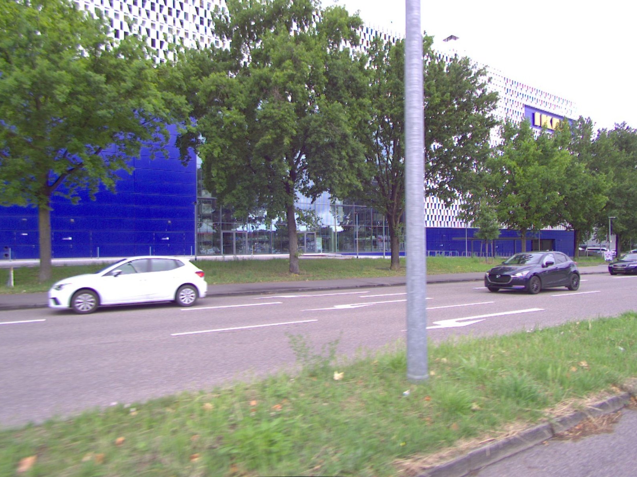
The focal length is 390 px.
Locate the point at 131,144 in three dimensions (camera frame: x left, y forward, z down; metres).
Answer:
(7.39, 15.18, -3.58)

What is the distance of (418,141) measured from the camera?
3.71m

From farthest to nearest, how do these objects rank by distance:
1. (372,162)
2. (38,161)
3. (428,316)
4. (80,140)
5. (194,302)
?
1. (372,162)
2. (38,161)
3. (80,140)
4. (194,302)
5. (428,316)

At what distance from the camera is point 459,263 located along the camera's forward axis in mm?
28514

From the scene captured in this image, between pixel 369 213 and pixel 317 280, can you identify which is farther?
pixel 369 213

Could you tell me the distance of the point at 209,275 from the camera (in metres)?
11.4

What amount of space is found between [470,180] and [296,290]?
17.9m

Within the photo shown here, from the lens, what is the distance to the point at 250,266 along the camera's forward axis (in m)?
23.1

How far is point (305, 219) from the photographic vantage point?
2201 cm

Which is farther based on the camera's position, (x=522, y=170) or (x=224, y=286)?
(x=522, y=170)

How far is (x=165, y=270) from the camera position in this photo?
1079 centimetres

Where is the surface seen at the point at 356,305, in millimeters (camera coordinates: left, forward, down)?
(-947, 9788, 1609)

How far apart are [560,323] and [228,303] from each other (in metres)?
7.60

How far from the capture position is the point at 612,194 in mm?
44452

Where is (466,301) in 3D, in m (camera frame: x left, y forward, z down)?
(-3.87, 10.42, 1.59)

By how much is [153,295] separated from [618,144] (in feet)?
203

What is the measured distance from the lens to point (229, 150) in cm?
1769

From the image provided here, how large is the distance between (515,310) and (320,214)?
14380 millimetres

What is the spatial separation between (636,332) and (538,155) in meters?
44.7

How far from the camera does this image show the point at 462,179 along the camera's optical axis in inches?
1086

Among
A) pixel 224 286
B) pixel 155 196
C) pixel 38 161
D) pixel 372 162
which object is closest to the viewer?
pixel 224 286

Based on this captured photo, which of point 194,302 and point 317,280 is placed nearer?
point 194,302

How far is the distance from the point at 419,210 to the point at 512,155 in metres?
41.1
